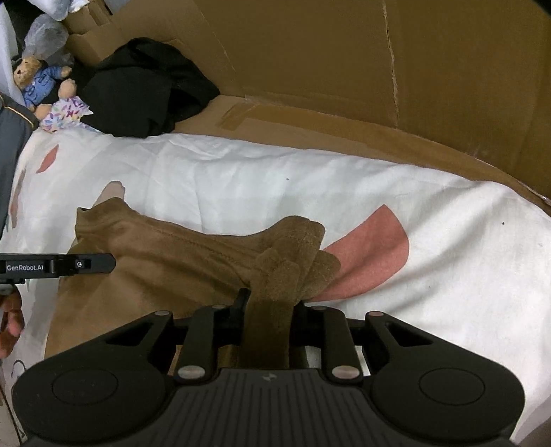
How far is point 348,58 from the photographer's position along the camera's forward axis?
187 mm

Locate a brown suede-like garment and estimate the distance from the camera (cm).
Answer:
(174, 256), 16.2 cm

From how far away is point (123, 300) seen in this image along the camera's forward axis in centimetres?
15.6

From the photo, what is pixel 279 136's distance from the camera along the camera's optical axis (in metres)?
0.27

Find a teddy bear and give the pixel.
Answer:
(40, 80)

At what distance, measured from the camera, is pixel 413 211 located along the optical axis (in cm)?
14.8

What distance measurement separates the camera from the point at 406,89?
17.8 centimetres

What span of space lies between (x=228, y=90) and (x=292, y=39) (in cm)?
16.6

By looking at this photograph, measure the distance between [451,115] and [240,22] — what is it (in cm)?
22.1

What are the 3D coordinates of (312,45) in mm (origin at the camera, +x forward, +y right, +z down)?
(198, 33, -161)

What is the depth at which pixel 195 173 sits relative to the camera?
243mm

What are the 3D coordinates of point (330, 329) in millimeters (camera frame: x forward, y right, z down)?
(79, 18, 34)

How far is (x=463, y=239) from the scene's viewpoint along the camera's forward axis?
0.13 meters

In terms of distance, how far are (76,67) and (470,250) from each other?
2.982ft

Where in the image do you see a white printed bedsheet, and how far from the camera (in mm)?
(238, 179), 221 mm

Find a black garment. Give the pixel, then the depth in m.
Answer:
[143, 87], 0.301 m

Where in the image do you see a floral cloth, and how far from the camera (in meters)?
(67,114), 0.475 meters

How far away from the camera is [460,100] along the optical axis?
0.15 m

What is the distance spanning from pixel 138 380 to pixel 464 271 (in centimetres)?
15.5

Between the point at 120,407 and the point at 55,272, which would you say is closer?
the point at 120,407

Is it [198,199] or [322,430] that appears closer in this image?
[322,430]

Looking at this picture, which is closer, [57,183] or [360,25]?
[360,25]
